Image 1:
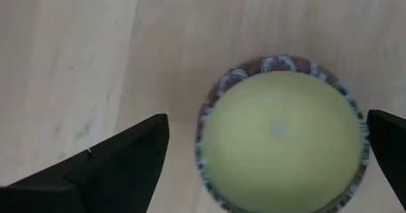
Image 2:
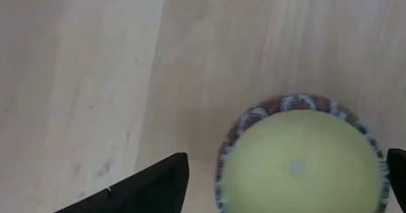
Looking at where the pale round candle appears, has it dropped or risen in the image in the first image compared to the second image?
risen
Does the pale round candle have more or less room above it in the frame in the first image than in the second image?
less
